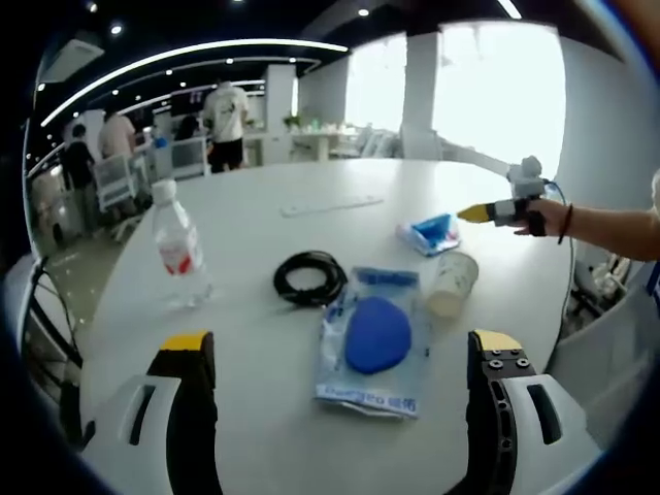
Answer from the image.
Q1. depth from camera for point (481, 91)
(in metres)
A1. 1.619 m

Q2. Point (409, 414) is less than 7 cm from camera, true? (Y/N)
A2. N

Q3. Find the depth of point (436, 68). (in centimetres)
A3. 199.0 cm

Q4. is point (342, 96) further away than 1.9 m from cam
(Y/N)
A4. Y

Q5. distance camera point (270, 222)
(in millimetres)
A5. 488 mm

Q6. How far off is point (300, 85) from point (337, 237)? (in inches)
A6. 279.4 in

